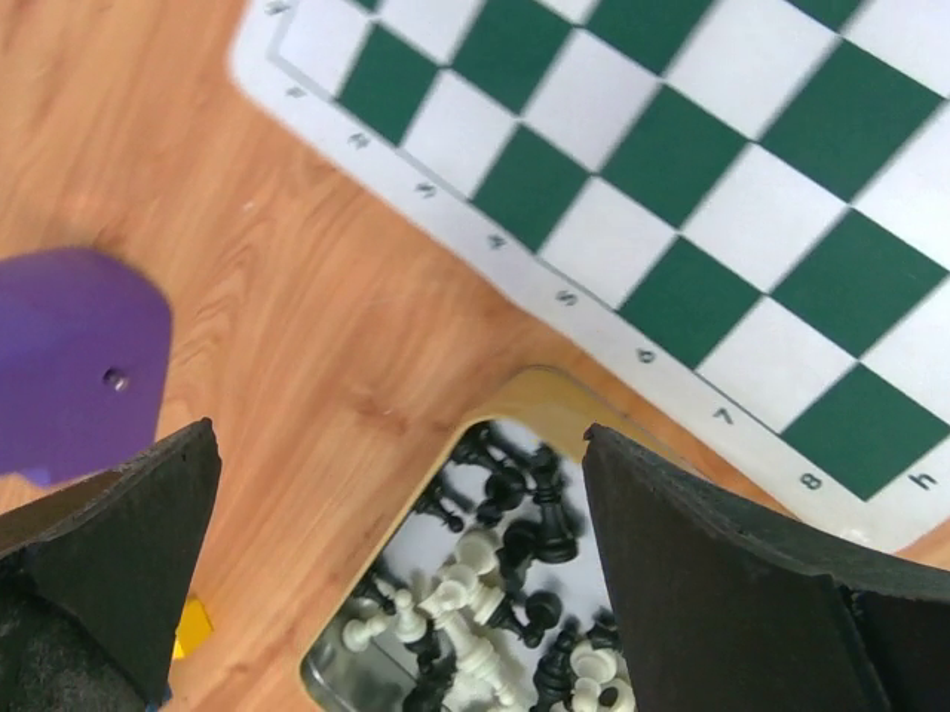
### Operator check: the yellow block at x=196, y=638 left or right of TCP? Use a full sentence.
Horizontally, the yellow block at x=196, y=638 is offset from the gripper to the left.

### Compute the lateral displacement of the board at x=716, y=171 from the center of the fingertips. No need to be exact. Use a full sentence.
To line the gripper up with the board at x=716, y=171, it needs to move 11 centimeters right.

### Would moving the gripper 1.9 centimeters in its pointing direction leave it still before the yellow block at x=196, y=638?
yes

### I need the approach-axis distance from the fingertips to the board at x=716, y=171. No need to be exact. Use a full sentence.
Projected onto the approach axis, the distance from the fingertips to the board at x=716, y=171 comes to 11 centimeters.

